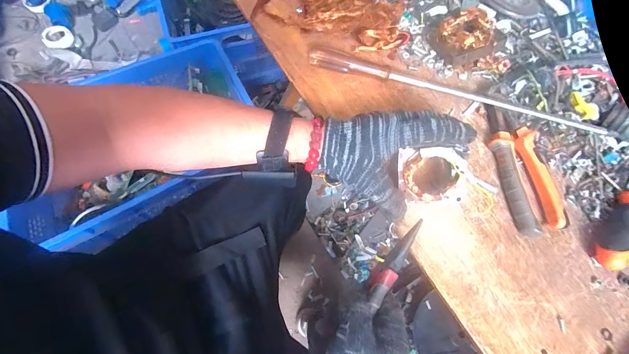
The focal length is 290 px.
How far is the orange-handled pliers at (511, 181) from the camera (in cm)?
36.6
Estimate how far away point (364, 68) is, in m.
0.387
